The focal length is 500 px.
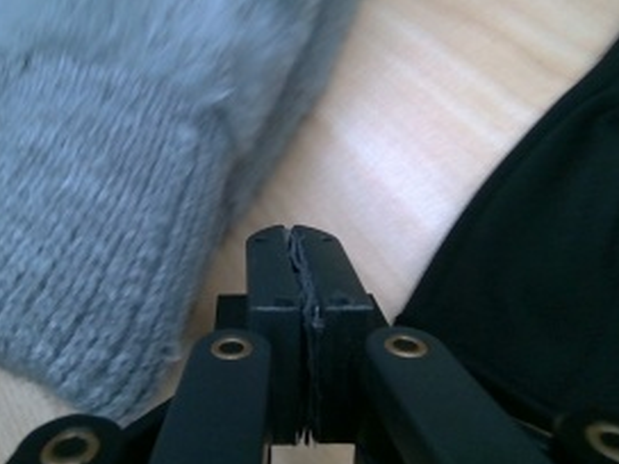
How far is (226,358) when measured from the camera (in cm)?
6.7

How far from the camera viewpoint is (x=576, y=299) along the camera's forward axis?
5.06 inches

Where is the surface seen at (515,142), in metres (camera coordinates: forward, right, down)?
(0.164, 0.064, -0.028)

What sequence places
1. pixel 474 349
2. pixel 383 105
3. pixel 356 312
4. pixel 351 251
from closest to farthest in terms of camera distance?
pixel 356 312
pixel 474 349
pixel 351 251
pixel 383 105

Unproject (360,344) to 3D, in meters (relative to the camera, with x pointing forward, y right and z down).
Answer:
(0.076, 0.007, 0.017)

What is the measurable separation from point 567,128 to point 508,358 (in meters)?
0.076

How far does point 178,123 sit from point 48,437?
0.090m

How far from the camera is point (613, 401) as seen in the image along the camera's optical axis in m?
0.118

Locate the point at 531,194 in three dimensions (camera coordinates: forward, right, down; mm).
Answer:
(145, 60, -10)

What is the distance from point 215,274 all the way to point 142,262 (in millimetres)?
31

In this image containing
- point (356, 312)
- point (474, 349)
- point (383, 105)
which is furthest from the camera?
point (383, 105)

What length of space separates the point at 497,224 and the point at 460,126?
0.042 metres

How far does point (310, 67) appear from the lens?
0.174m

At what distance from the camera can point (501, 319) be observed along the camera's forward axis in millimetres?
126

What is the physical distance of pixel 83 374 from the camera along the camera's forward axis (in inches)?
4.18

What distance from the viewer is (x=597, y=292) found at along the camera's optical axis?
129 mm

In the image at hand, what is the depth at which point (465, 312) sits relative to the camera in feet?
0.412

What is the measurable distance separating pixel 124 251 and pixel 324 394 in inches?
2.48

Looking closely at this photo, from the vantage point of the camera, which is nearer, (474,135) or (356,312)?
(356,312)

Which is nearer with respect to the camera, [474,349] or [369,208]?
[474,349]

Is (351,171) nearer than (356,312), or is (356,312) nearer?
(356,312)

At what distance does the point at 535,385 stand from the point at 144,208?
3.96 inches

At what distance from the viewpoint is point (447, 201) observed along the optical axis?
15.6cm
